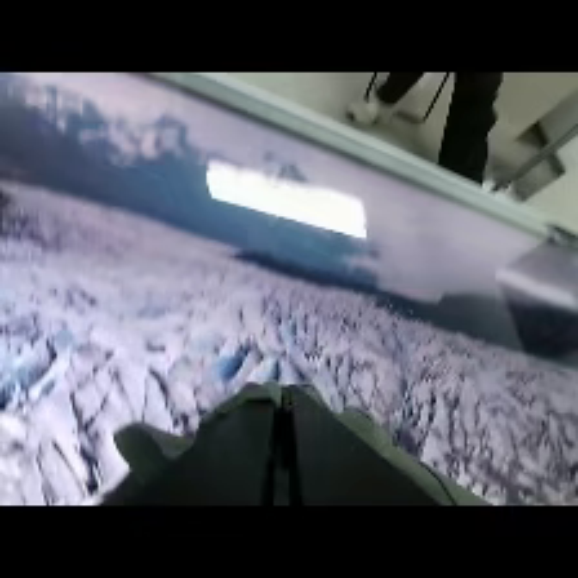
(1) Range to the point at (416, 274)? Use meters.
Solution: 0.845 meters
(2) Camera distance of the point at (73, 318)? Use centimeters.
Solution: 51.0 centimeters
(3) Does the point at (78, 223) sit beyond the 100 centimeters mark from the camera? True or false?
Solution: false
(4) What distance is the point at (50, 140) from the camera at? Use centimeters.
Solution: 60.6 centimeters
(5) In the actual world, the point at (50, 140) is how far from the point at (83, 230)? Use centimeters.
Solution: 10.9 centimeters
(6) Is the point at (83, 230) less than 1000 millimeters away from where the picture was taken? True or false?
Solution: true
